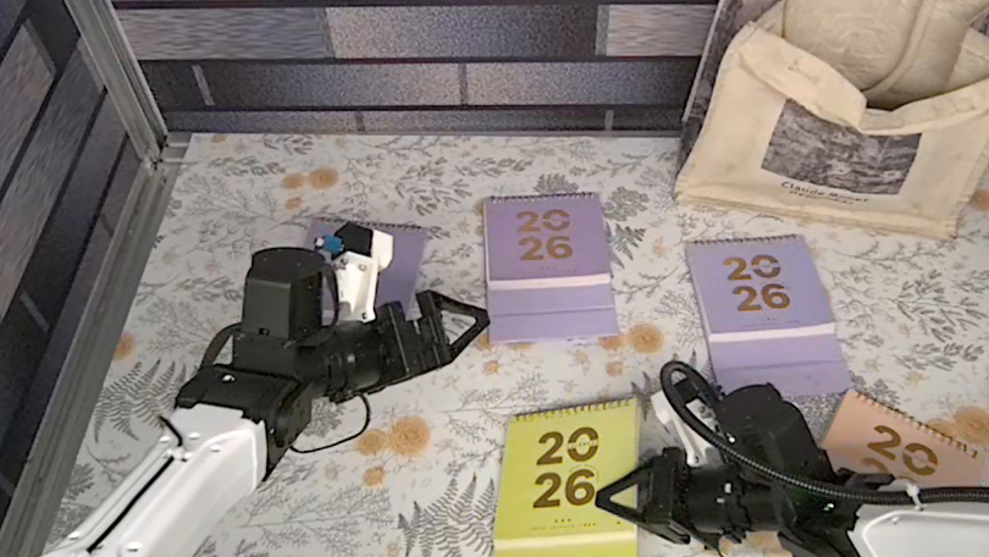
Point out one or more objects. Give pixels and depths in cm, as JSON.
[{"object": "cream canvas tote bag", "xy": [860, 78], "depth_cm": 115.0}]
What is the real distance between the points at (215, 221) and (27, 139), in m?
0.24
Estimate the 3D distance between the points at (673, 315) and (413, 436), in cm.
33.5
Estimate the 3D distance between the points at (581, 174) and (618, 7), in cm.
22.3
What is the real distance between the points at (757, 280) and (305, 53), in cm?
65.1
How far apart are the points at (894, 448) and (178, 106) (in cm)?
100.9
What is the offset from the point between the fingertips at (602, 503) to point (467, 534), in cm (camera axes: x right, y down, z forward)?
-13.3, 4.1, 3.2
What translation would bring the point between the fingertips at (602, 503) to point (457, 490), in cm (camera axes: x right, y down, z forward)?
-14.5, 0.6, 6.1
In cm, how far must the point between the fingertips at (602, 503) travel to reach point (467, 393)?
20.7
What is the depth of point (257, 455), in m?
0.60
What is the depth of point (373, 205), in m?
1.16
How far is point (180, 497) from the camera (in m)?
0.52
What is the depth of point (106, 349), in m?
1.03
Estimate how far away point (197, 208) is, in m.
1.16
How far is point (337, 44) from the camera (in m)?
1.16
